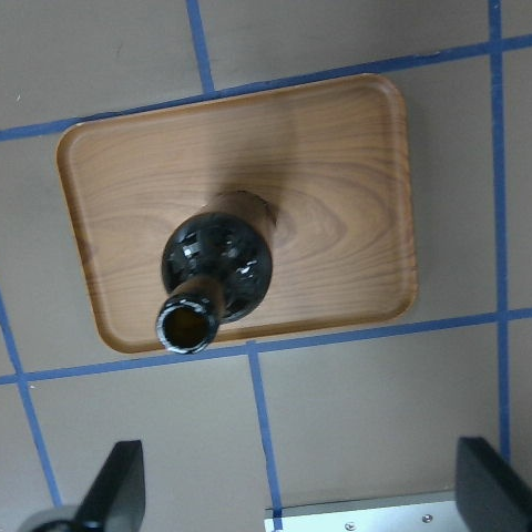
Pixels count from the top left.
How far is the wooden tray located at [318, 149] from the fingertips, broken down into sideways, up-down and forward-back?

Right: 0.040 m, up: 0.128 m, forward: 0.312 m.

